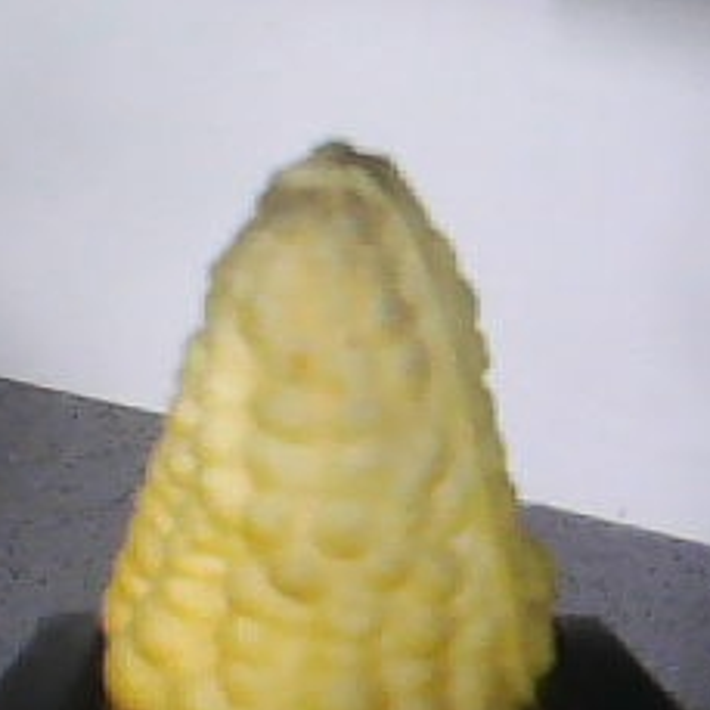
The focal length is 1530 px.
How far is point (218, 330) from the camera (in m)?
0.097
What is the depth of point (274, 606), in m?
0.094
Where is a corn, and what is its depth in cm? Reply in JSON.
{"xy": [327, 609], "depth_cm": 9.4}
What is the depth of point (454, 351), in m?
0.096
